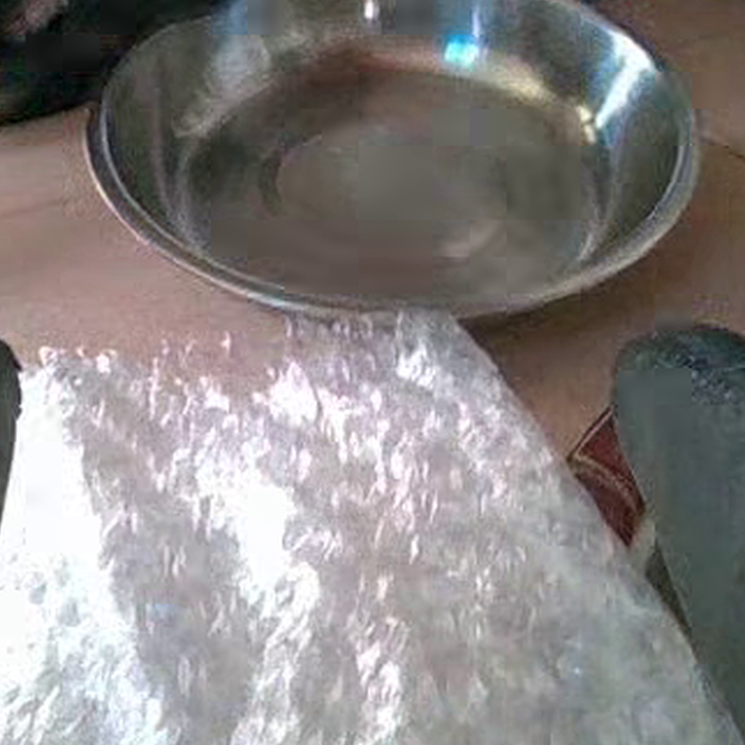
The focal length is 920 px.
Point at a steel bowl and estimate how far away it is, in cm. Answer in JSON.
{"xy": [373, 135], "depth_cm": 30.1}
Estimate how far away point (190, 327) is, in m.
0.264
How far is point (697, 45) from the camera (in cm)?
36.7
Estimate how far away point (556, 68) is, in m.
0.289
